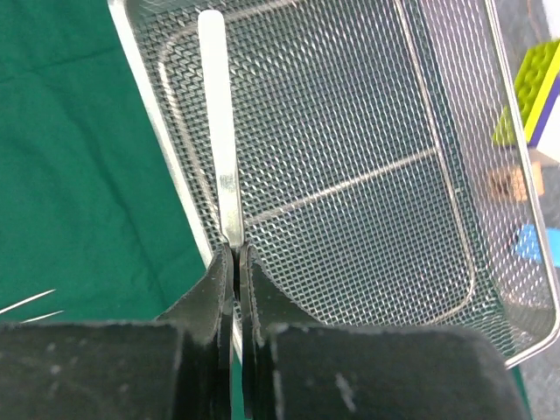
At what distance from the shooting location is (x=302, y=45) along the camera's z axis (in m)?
0.31

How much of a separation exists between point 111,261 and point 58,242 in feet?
0.13

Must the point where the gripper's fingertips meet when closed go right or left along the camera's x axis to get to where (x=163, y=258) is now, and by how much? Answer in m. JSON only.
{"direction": "left", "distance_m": 0.076}

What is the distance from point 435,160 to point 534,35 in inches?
6.20

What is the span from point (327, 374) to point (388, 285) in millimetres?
337

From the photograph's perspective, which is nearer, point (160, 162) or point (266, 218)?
point (160, 162)

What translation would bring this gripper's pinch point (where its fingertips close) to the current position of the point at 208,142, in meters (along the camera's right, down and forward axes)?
(-0.039, -0.070, 0.144)

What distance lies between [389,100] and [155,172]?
0.21m

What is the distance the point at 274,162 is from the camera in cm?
31.2

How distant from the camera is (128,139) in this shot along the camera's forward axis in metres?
0.28

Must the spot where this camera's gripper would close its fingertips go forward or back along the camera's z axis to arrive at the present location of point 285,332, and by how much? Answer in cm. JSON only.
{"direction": "back", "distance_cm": 11.5}

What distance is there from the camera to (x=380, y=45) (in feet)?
1.09

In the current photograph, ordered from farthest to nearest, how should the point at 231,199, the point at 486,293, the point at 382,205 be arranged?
the point at 486,293 → the point at 382,205 → the point at 231,199

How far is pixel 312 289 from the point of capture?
1.080 ft

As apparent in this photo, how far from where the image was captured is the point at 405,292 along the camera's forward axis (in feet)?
1.17

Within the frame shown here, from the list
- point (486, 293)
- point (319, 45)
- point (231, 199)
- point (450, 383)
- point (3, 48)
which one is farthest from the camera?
point (486, 293)

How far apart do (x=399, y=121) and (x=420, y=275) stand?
5.56 inches

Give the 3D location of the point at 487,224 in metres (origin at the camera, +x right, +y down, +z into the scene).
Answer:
(0.193, 0.013, 0.373)

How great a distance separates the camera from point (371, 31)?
328 mm

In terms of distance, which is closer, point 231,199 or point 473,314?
point 231,199

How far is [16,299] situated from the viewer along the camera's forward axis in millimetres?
260

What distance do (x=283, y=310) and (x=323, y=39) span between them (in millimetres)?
284

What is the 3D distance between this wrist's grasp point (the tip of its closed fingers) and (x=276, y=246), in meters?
0.17

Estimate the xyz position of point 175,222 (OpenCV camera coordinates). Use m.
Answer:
(-0.083, 0.010, 0.292)

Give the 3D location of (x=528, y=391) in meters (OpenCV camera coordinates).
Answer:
(0.253, 0.187, 0.412)

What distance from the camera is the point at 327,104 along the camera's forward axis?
0.32 metres

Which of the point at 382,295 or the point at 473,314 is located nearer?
the point at 382,295
